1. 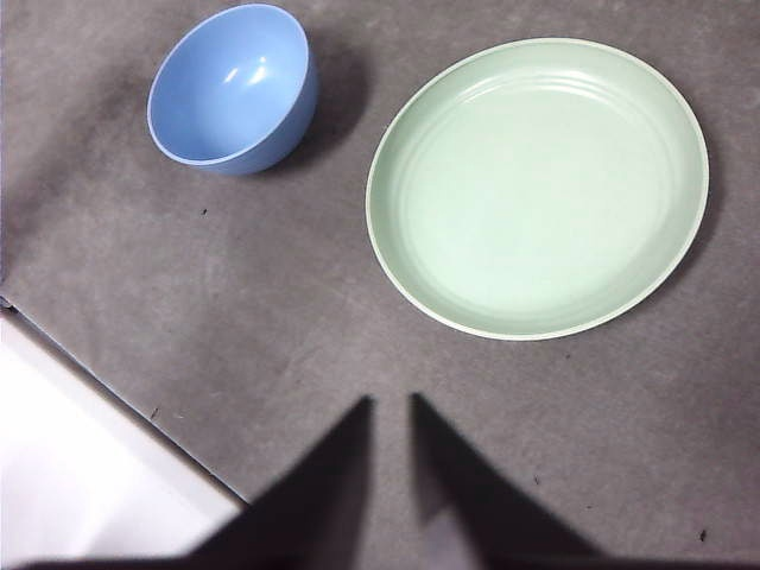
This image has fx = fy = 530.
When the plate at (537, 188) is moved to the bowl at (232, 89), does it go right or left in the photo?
left
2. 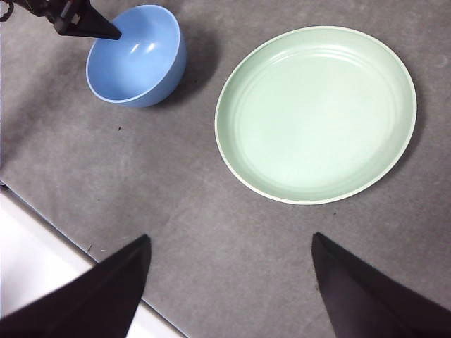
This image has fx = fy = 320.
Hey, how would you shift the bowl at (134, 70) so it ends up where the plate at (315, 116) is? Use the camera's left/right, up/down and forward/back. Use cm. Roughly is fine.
23 to the right, 8 down, 10 back
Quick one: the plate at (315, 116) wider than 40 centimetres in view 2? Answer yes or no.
No
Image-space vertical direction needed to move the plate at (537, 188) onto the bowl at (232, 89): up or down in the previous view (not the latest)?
up
